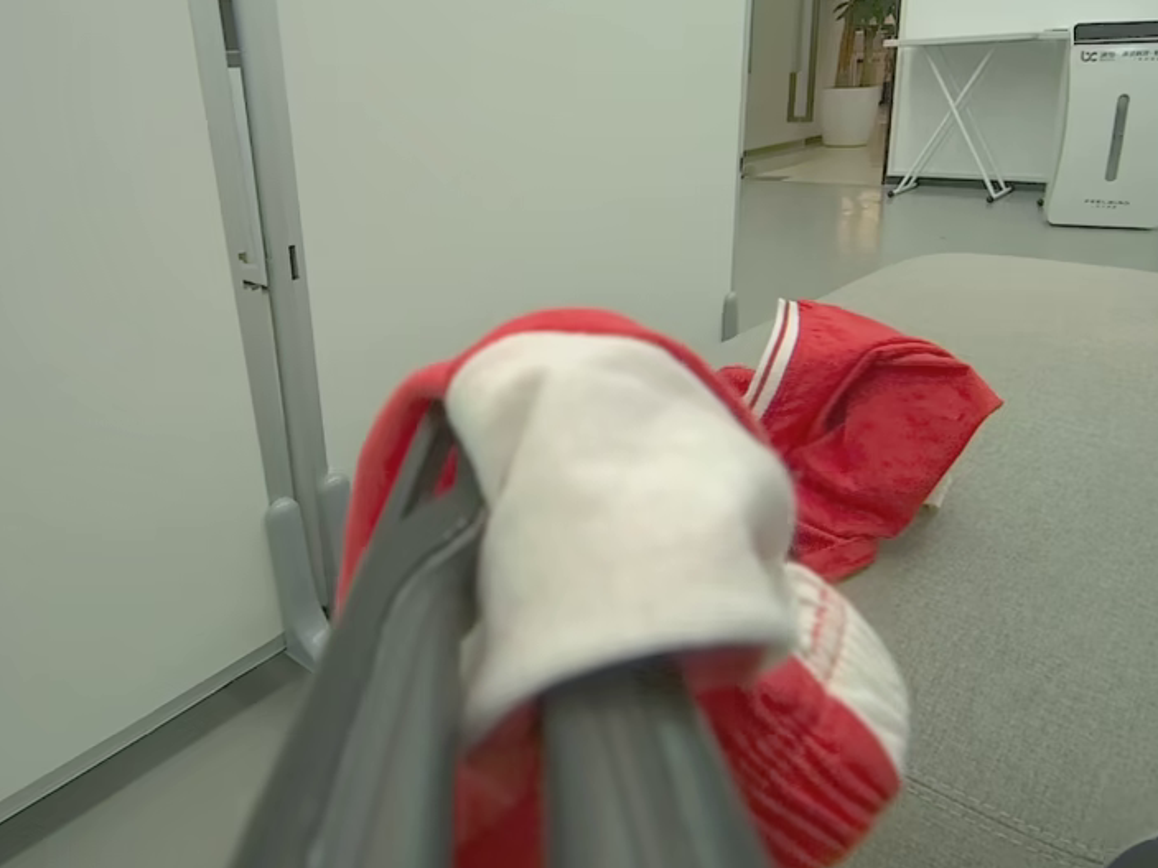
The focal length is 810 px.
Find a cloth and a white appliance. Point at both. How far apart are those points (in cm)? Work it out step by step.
Cloth: at (870, 406), depth ≈ 47.5 cm
White appliance: at (1125, 63), depth ≈ 281.3 cm
Difference across the image ≈ 236.9 cm
Depth difference = 281.3 - 47.5 = 233.8 cm
Total distance = √(difference across the image² + depth difference²) = √(236.9² + 233.8²) = 332.8 cm
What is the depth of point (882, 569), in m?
0.47
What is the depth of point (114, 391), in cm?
70.0
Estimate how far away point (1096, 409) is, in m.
0.64
